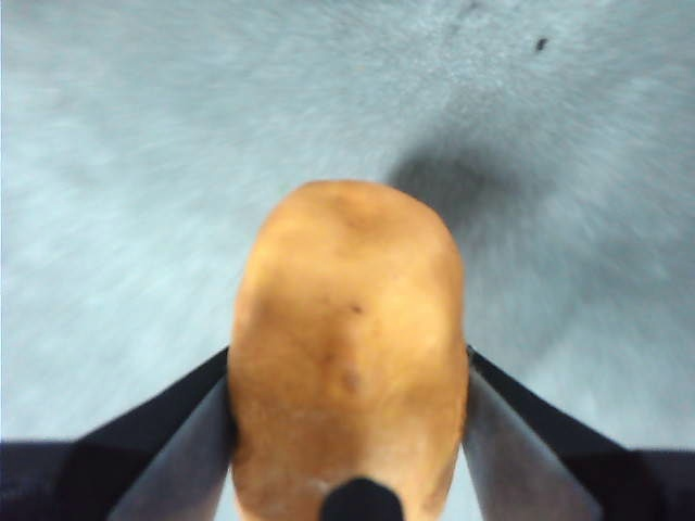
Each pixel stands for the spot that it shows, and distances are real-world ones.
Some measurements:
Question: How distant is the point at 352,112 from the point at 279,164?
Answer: Approximately 1.3 inches.

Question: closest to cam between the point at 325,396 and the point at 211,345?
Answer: I'd say the point at 325,396.

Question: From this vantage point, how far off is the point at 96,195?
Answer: 7.7 inches from the camera.

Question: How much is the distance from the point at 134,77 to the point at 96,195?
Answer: It comes to 1.9 inches.

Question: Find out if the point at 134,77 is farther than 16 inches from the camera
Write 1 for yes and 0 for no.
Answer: 0

